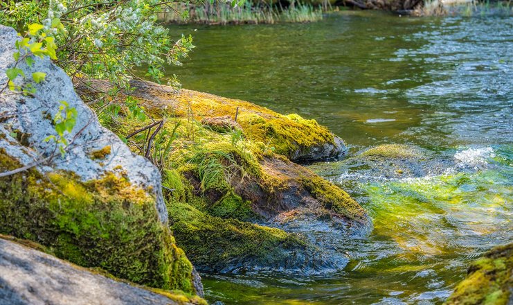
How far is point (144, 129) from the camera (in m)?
5.137
